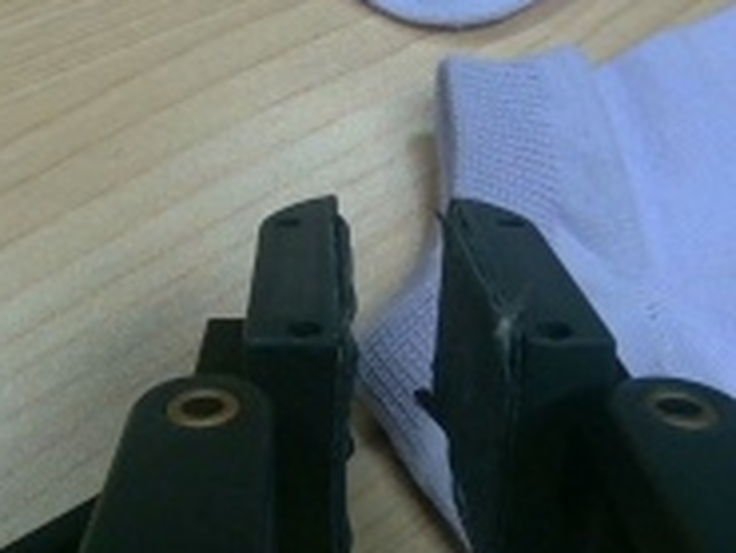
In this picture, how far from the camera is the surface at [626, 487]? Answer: 0.069 metres.
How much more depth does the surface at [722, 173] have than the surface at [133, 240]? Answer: 0.025 metres.
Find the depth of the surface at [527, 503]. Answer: 0.080 metres.
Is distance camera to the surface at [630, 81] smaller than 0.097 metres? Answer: Nope.
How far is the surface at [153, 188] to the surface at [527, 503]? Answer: 0.084 metres.
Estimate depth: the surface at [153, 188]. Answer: 0.138 metres.
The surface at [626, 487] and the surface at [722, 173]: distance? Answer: 0.105 metres.
